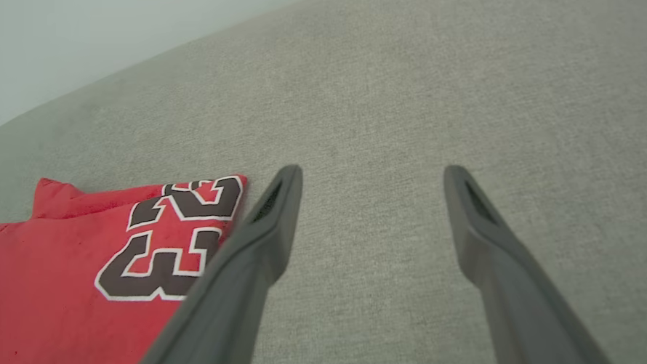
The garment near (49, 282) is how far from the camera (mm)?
256 millimetres or so.
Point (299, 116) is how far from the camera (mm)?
292 millimetres or so.
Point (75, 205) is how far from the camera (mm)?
313 millimetres or so.
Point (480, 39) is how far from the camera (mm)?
263 millimetres or so.
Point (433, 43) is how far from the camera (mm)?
281 millimetres or so.
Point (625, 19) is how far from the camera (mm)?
221 millimetres or so.
